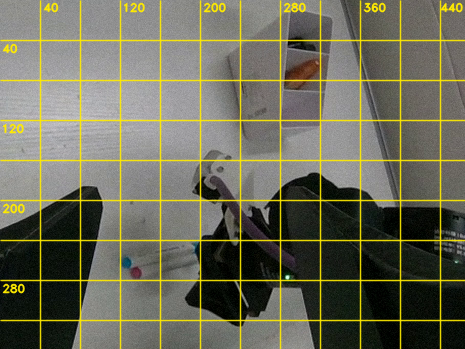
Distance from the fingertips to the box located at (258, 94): 434 mm.
